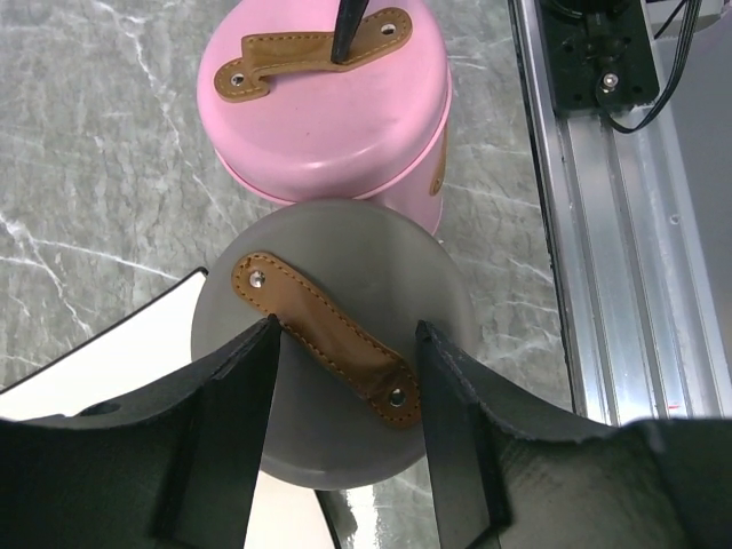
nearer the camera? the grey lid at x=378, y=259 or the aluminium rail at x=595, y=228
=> The grey lid
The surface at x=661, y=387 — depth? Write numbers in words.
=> Two hundred eighty-two millimetres
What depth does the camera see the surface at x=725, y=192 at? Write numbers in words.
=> Two hundred ninety-nine millimetres
